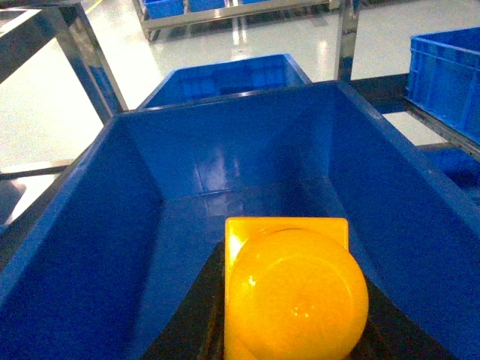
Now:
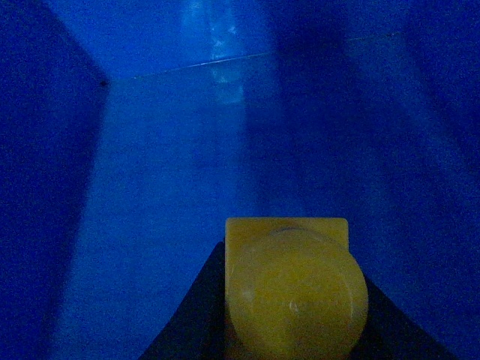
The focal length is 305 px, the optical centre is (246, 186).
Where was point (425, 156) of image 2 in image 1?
hidden
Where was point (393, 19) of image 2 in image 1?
[322, 171]
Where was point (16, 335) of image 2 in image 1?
[118, 324]
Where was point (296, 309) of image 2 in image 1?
moved
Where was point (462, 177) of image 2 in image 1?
[357, 247]
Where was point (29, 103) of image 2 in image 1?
[133, 207]
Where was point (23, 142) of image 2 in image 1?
[129, 226]
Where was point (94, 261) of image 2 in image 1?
[156, 294]
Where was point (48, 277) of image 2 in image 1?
[130, 300]
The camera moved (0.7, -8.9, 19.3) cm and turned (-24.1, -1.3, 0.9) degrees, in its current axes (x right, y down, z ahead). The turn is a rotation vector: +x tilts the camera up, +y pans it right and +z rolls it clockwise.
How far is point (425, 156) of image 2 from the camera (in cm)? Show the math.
Same point in image 1: hidden, so can't triangulate
Depth ≈ 22.7 cm
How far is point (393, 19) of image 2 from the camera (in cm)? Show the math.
Same point in image 1: (322, 171)
Lens distortion: small
With the camera's turn undone = (322, 171) rotated by (24.1, 1.3, -0.9) degrees = (338, 29)
Parallax in x = 338 - 393 = -55 px
Pixels from centre = 338 - 246 = 92 px
Depth = (focal length · move right - pixels from centre · move ahead) / parallax = (305 · 0.7 - 92 · 19.3) / (-55) = (213.5 - 1775.6) / (-55) = -1562.1 / (-55) = 28.4 cm
